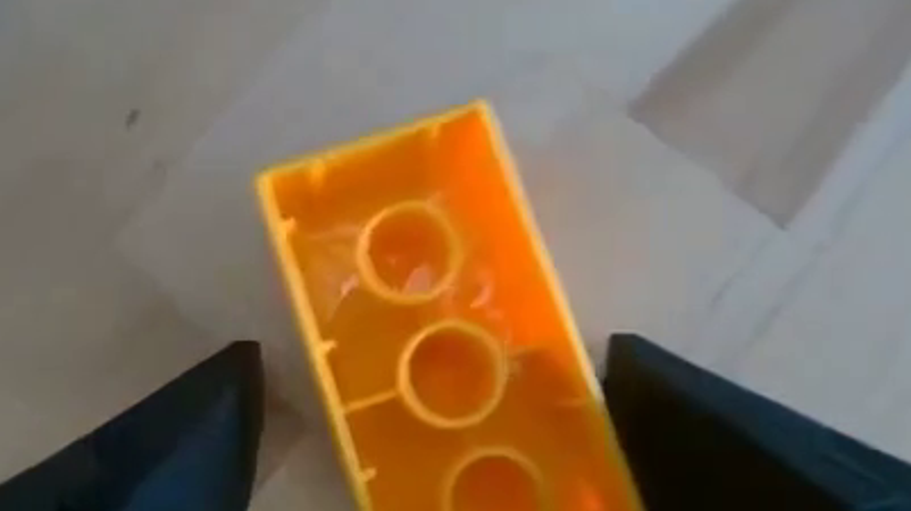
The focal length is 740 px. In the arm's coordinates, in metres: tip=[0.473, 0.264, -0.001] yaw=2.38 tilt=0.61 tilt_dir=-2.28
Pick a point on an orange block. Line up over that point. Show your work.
Orange block: at (462, 389)
Where the gripper would land: (444, 367)
Offset right in the image ≈ 0.000 m
Offset up in the image ≈ -0.004 m
Image right, in the arm's axes = (cos(yaw), sin(yaw)) = (cos(2.38), sin(2.38)) = (-0.724, 0.690)
Image up, in the arm's axes = (-sin(yaw), cos(yaw)) = (-0.690, -0.724)
Move = offset right × image right + offset up × image up = 0.000 × (-0.724, 0.690) + (-0.004) × (-0.690, -0.724) = (0.003, 0.003) m
Goal = tip + move = (0.473, 0.264) + (0.003, 0.003) = (0.476, 0.267) m
Distance to move = √(0.003² + 0.003²) = 0.004 m
Lined up to begin with (within 0.02 m)? 0.004 < 0.02, so yes
